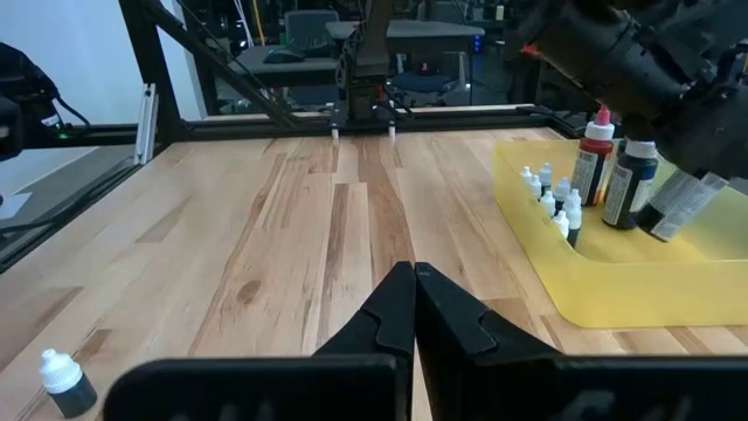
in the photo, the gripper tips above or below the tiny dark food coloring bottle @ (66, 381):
above
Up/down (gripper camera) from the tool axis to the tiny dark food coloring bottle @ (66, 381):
down
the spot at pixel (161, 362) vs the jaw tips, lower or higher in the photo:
lower
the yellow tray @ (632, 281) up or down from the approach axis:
down
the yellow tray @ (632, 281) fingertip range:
23 centimeters
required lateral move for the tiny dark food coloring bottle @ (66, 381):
left
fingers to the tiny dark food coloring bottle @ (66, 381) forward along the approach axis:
8 centimeters
